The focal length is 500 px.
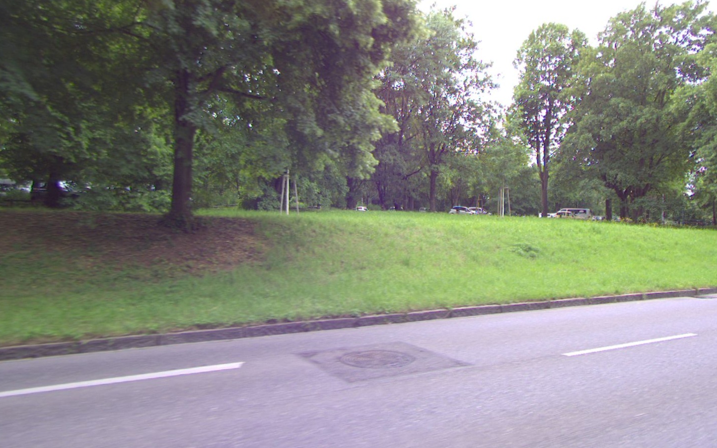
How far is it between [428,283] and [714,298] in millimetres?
7061

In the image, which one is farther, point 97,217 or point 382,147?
point 382,147

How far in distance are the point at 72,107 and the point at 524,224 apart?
50.2ft

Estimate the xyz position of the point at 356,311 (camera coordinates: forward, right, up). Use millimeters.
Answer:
(8501, -27, -1438)

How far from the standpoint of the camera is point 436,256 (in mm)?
14120

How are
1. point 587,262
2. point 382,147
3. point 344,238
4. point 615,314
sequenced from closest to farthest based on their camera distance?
1. point 615,314
2. point 344,238
3. point 587,262
4. point 382,147

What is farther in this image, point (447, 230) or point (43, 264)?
point (447, 230)

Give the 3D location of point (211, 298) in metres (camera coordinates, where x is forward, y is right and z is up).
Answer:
(8.68, -2.55, -1.24)

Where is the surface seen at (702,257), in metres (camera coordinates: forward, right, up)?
(18.47, 13.09, -1.23)

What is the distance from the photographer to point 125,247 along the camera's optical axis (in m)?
11.4

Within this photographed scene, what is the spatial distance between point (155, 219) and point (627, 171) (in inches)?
1423

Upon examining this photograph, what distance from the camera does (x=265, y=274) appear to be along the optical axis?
1095cm

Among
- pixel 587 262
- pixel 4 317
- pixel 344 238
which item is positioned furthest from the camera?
pixel 587 262

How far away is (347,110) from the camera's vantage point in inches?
419

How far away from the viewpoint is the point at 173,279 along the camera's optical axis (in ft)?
33.0

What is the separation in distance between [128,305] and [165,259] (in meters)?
3.15

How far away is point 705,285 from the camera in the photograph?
1381cm

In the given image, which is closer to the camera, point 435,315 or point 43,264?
point 435,315

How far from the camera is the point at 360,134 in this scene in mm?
10782

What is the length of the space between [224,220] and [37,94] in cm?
552

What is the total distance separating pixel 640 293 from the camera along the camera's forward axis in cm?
1222

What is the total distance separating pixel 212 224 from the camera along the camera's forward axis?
13511 mm

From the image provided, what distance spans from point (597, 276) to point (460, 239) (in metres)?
4.31
